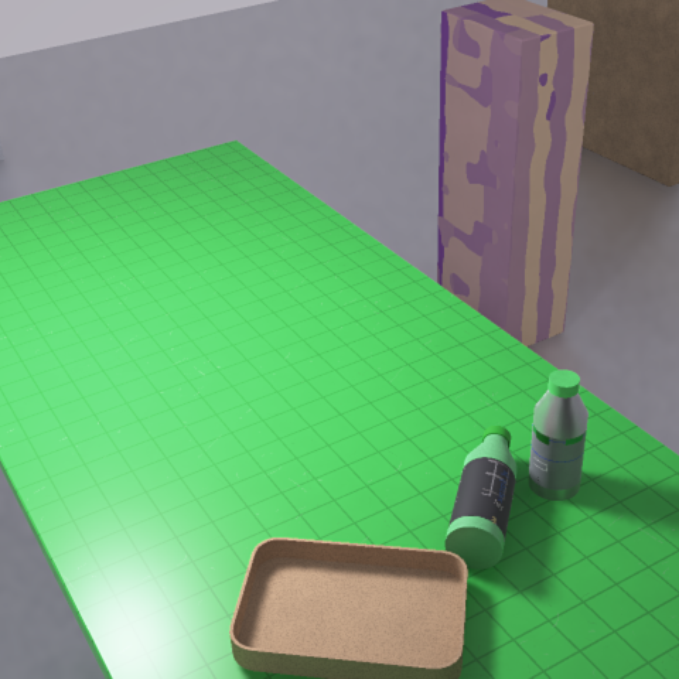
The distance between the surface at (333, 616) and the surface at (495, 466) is 9.0 in.
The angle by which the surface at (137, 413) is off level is 0°.
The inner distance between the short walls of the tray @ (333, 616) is 7.9 in.
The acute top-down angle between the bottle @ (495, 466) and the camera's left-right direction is 75°.
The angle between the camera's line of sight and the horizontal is 33°.
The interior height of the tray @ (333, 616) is 1.0 in.
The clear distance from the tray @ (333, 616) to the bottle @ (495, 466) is 0.4 in.
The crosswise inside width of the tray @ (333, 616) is 5.3 in.
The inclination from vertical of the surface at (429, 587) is 90°.
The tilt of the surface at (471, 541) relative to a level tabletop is 90°.
